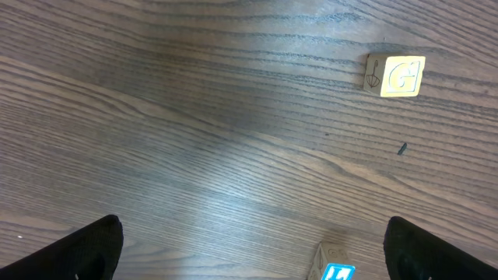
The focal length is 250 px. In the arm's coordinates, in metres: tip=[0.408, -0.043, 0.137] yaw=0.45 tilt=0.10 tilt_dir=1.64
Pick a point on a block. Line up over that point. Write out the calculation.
Block: pixel (393, 74)
Where the gripper would land: (243, 120)
Error right in the image ≈ 0.112 m
Error up in the image ≈ 0.047 m
Image right, in the arm's axes = (cos(yaw), sin(yaw)) = (cos(0.45), sin(0.45)) = (0.900, 0.435)
Image up, in the arm's axes = (-sin(yaw), cos(yaw)) = (-0.435, 0.900)
Move = error right * image right + error up * image up = 0.112 * (0.900, 0.435) + 0.047 * (-0.435, 0.900) = (0.080, 0.091) m
Goal = tip + move = (0.408, -0.043) + (0.080, 0.091) = (0.488, 0.048) m
Length of the move = sqrt(0.080^2 + 0.091^2) = 0.121 m
Lined up to begin with (within 0.02 m)? 0.121 >= 0.02, so no
